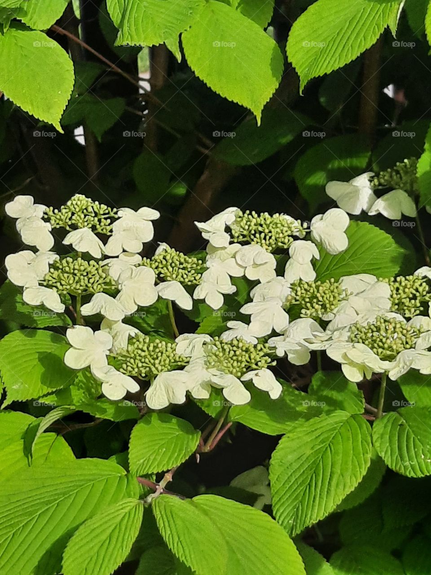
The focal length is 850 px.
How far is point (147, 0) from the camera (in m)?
0.433
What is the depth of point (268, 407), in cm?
46.9
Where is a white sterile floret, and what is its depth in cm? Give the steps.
Pixel: (28, 267)
Opposite edges: (7, 273), (58, 257)
Span in the image = sqrt((58 - 7)^2 + (273 - 257)^2) = 53 px
Physical span ≈ 2.9 cm
Distance from the camera = focal length * physical span / span in the image = 850 * 2.9 / 53 = 46.5 cm
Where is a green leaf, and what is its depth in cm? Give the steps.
Pixel: (318, 467)
Opposite edges: (279, 523), (357, 416)
Span in the image = sqrt((357 - 279)^2 + (523 - 416)^2) = 132 px
Physical span ≈ 6.6 cm
Distance from the camera = focal length * physical span / span in the image = 850 * 6.6 / 132 = 42.5 cm
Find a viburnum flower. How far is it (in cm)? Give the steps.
Pixel: (353, 194)
Opposite edges: (326, 192), (373, 194)
Span in the image = sqrt((373 - 326)^2 + (194 - 192)^2) = 47 px
Physical span ≈ 2.8 cm
Distance from the camera = focal length * physical span / span in the image = 850 * 2.8 / 47 = 50.6 cm
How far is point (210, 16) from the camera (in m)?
0.452
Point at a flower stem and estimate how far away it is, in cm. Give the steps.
Pixel: (381, 395)
Opposite edges: (378, 418), (385, 371)
Span in the image = sqrt((385 - 378)^2 + (418 - 371)^2) = 48 px
Physical span ≈ 2.5 cm
Distance from the camera = focal length * physical span / span in the image = 850 * 2.5 / 48 = 44.3 cm
